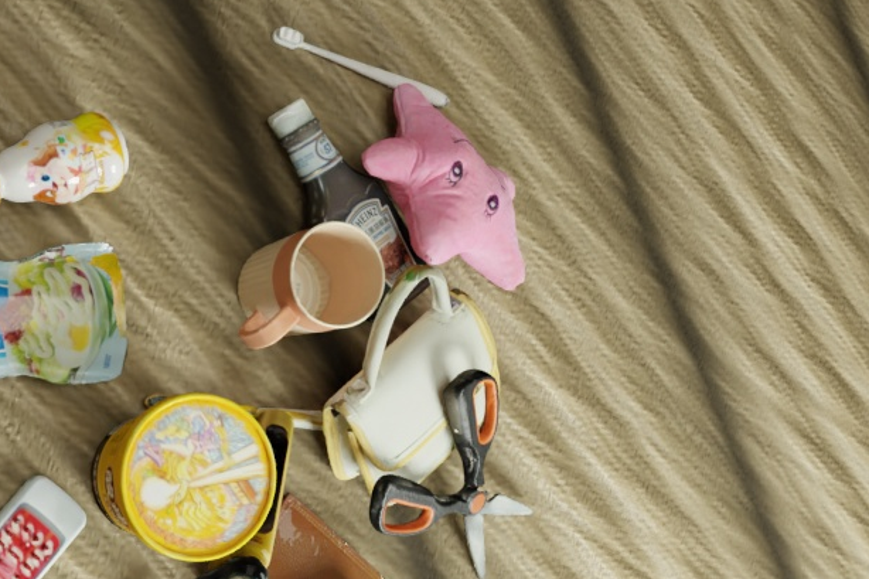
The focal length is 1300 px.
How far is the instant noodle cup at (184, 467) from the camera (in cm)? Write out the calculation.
Edge pixels: (92, 477), (276, 477)
Actual size ~ 13.7 cm
Size in pixels = 276 - 92 = 184 px
Depth = focal length * actual size / size in pixels = 1300 * 13.7 / 184 = 96.8 cm
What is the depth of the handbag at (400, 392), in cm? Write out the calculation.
Edge pixels: (459, 291), (347, 480)
Actual size ~ 17.8 cm
Size in pixels = sqrt((459 - 347)**2 + (480 - 291)**2) = 220 px
Depth = focal length * actual size / size in pixels = 1300 * 17.8 / 220 = 105.2 cm
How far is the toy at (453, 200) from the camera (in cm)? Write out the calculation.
Edge pixels: (380, 140), (524, 280)
Actual size ~ 17.4 cm
Size in pixels = sqrt((524 - 380)**2 + (280 - 140)**2) = 201 px
Depth = focal length * actual size / size in pixels = 1300 * 17.4 / 201 = 112.5 cm
